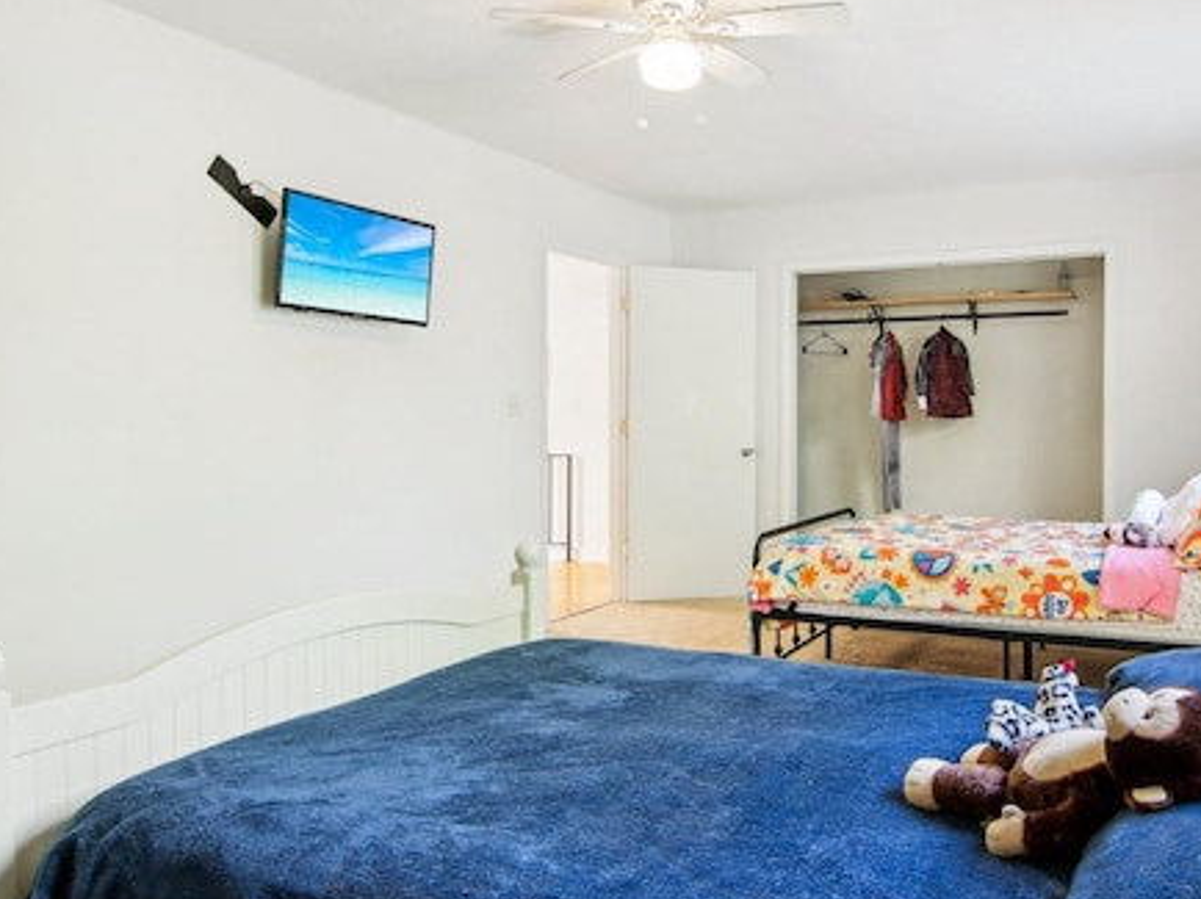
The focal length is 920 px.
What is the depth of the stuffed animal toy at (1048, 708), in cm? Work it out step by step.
Edge pixels: (980, 742), (1100, 704)
Actual span ~ 21.5 cm
Apparent span = sqrt((1100 - 980)**2 + (742 - 704)**2) = 126 px
Distance from the camera = focal length * actual span / apparent span = 920 * 21.5 / 126 = 157.0 cm
